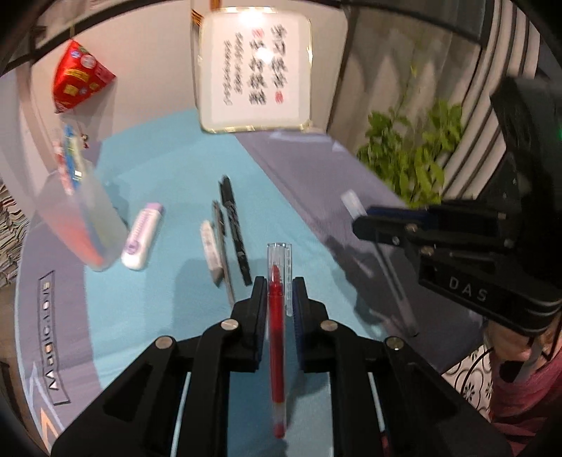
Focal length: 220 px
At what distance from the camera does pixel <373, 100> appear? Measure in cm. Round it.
65

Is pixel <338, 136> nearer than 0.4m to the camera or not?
No.

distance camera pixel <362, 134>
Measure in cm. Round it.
79

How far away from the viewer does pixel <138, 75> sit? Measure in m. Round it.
0.38

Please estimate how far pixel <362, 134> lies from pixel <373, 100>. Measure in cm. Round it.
17

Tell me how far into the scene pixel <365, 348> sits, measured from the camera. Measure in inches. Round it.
3

